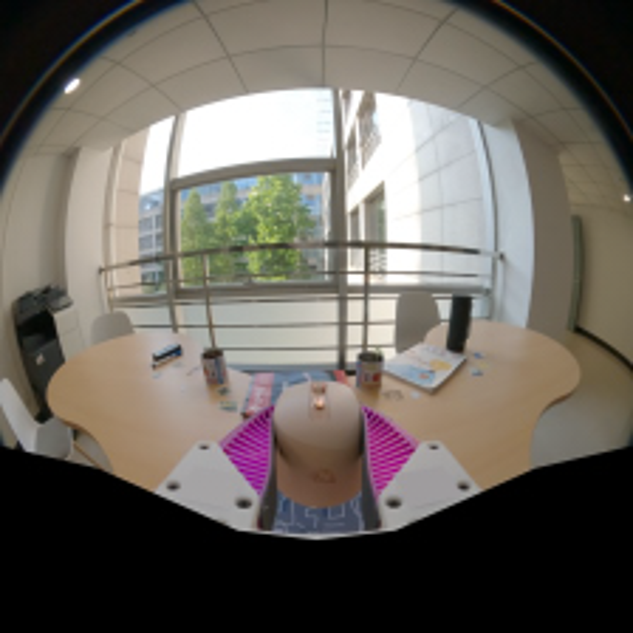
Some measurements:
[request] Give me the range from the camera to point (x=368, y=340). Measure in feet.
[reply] 6.8
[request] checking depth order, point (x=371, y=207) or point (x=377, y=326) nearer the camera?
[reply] point (x=377, y=326)
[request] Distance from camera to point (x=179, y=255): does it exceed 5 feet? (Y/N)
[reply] Y
